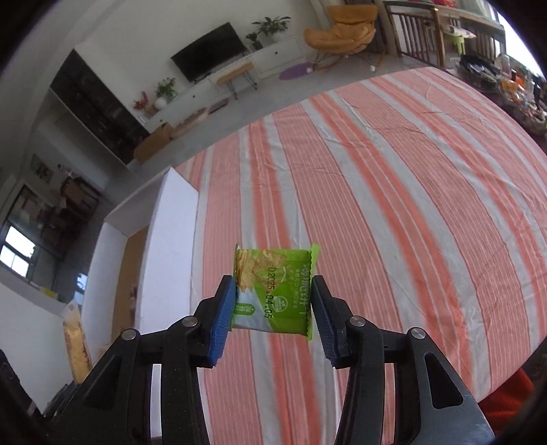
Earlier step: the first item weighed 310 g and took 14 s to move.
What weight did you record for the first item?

The first item weighed 310 g.

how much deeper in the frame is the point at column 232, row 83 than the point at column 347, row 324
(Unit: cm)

By about 208.7 cm.

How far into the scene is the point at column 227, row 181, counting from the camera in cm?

About 44.8 cm from the camera.

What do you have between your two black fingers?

A green, squarish item

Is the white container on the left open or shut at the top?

The white container is open at the top.

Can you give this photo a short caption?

A gripper holds a green item above a striped surface in a furnished room.

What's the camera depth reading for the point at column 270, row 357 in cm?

Roughly 22.8 cm.

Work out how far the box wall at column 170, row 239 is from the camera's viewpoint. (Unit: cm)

32.9 cm from the camera.

